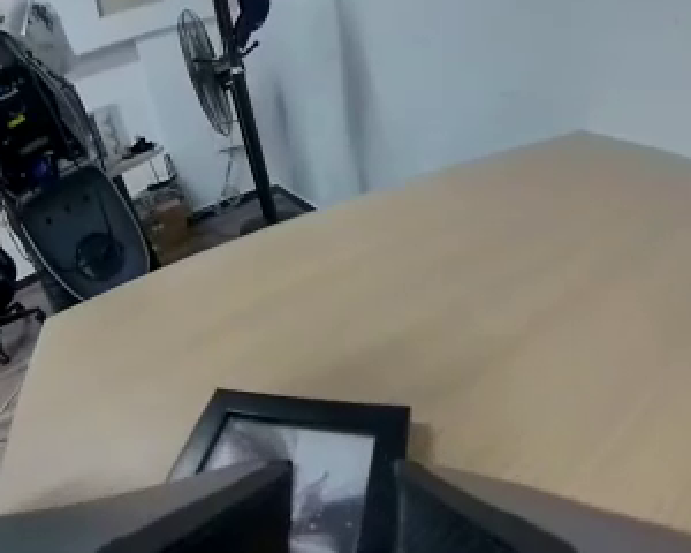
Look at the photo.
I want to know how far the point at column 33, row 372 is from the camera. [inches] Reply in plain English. The point at column 33, row 372 sits 9.5 inches from the camera.
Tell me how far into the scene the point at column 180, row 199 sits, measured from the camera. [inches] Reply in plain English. In camera coordinates, the point at column 180, row 199 has a depth of 95.9 inches.
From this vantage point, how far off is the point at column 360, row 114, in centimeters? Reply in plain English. From where the picture was taken, the point at column 360, row 114 is about 144.0 centimeters away.
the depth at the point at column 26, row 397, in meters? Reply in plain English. The depth of the point at column 26, row 397 is 0.214 meters.
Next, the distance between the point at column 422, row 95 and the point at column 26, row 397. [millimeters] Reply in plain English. Going straight from the point at column 422, row 95 to the point at column 26, row 397 covers 1247 millimeters.
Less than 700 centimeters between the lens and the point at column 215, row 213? yep
